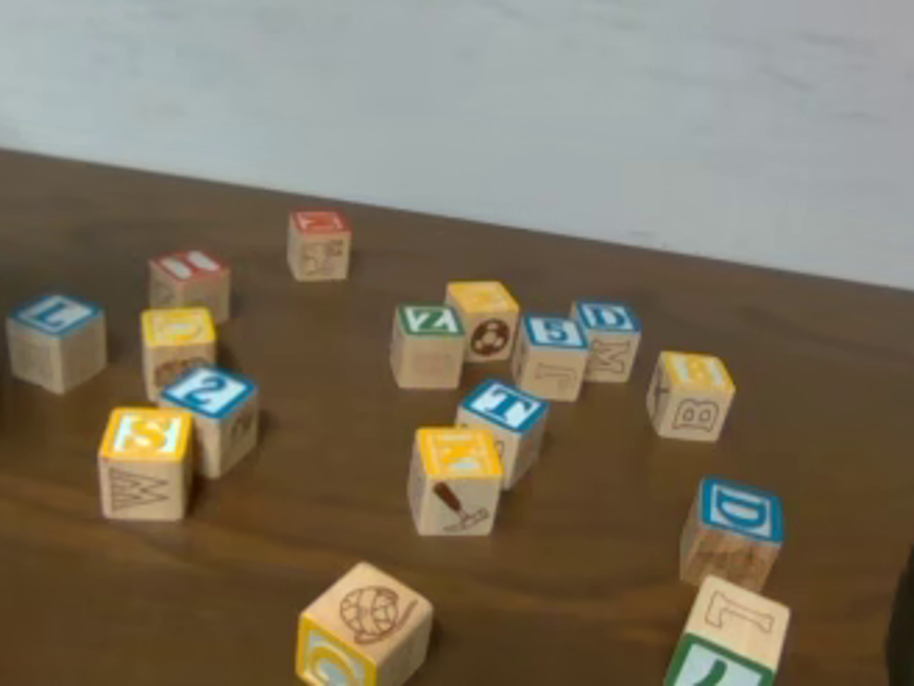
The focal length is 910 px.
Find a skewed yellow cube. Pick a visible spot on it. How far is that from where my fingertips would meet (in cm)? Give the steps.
Where the fingertips would meet: pixel (432, 679), depth ≈ 9.5 cm
Skewed yellow cube: pixel (174, 327), depth ≈ 39.5 cm
Forward = object depth - fingertip depth = 39.5 - 9.5 = 30.0 cm
Right of the fingertips ≈ -11.3 cm
Down from the fingertips ≈ -4.3 cm
Straight-line distance = √(forward² + right² + down²) = √(30.0² + (-11.3)² + (-4.3)²) = 32.3 cm
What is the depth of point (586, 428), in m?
0.429
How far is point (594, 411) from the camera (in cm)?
44.1
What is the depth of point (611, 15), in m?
0.551
